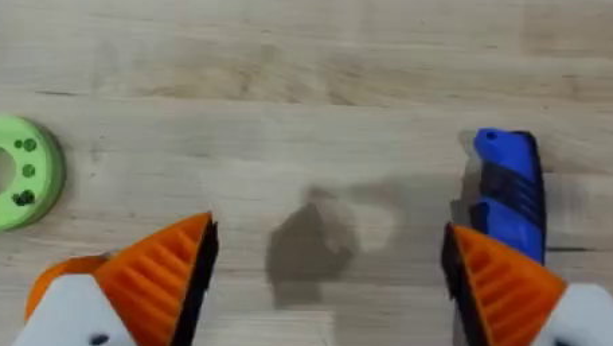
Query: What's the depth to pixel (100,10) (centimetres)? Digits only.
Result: 40.7
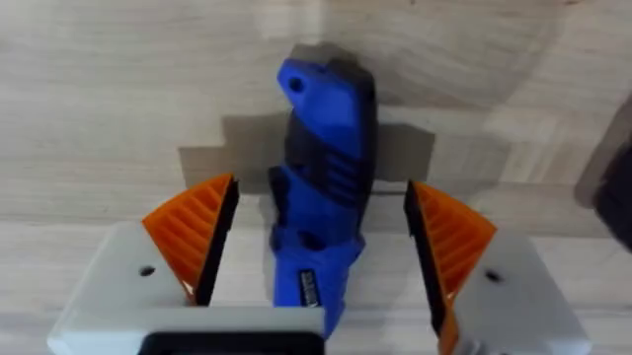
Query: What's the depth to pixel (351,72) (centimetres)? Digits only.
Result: 18.4
